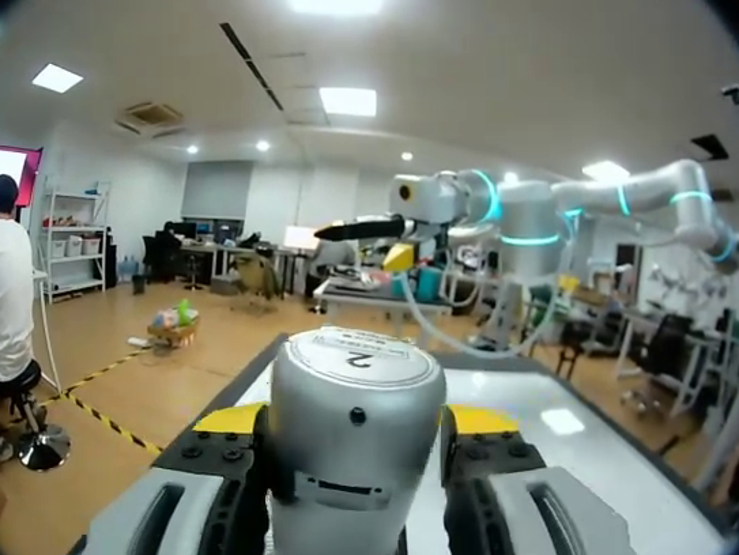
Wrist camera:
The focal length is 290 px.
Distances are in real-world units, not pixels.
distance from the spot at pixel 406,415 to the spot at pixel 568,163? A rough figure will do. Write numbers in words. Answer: four hundred fifty-one centimetres
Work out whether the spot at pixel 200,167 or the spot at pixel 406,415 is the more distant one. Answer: the spot at pixel 200,167
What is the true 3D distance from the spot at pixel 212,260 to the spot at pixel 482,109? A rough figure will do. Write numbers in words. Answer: four hundred seventy-five centimetres
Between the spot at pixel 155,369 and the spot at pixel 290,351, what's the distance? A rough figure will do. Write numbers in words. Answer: two hundred twenty-three centimetres
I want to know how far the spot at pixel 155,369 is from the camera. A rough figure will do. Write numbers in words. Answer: one hundred fifty-eight centimetres
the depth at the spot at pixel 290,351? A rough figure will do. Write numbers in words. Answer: eight centimetres
